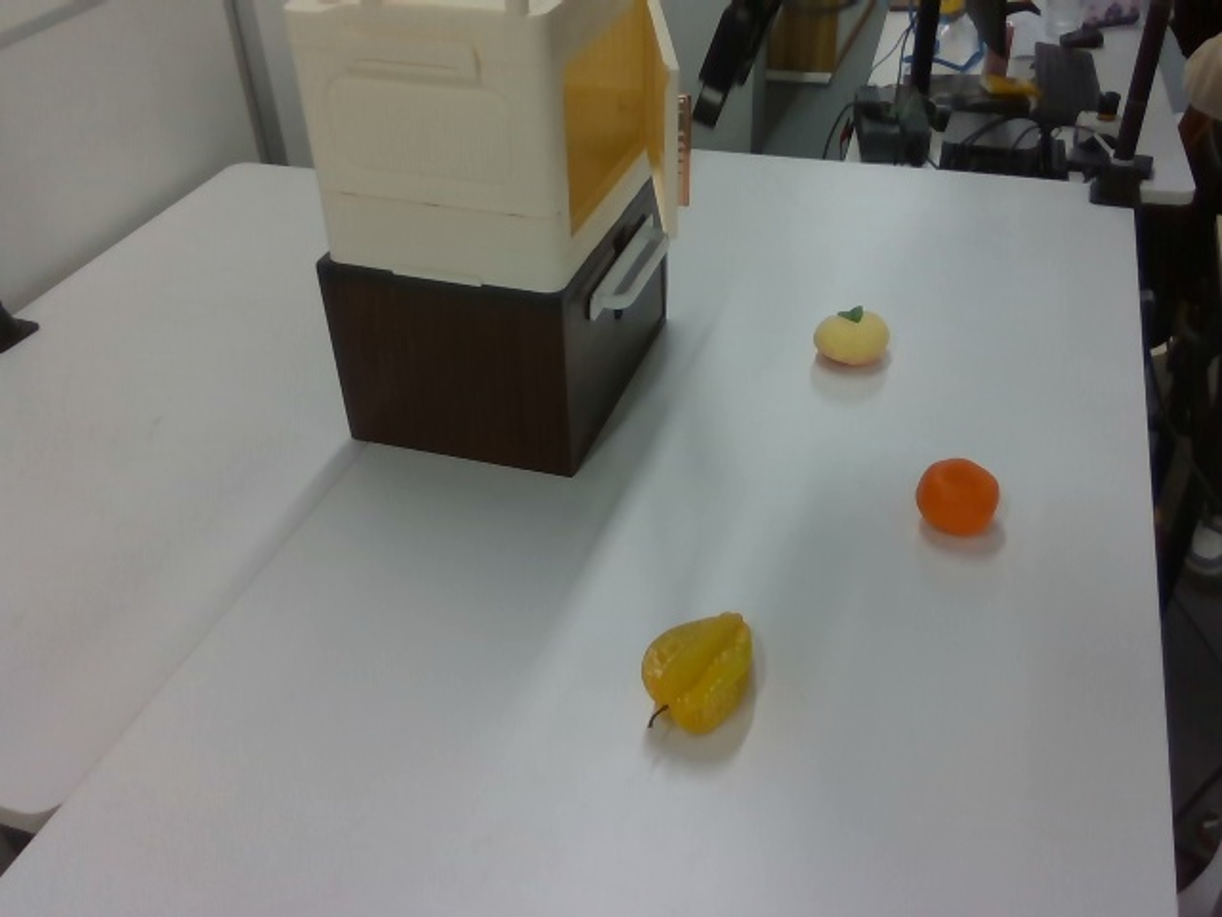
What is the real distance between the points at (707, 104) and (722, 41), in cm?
6.2
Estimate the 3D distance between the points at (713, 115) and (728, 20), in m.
0.089
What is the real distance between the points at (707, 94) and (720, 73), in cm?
2.8
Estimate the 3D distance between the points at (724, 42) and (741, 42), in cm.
1.4
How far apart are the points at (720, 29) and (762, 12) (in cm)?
4.9
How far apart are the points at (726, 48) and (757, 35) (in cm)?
4.5
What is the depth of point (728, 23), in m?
0.897
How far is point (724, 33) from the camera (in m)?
0.902
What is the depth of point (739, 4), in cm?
91.4
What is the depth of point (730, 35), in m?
0.901
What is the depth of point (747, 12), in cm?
90.9
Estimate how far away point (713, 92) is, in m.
0.951
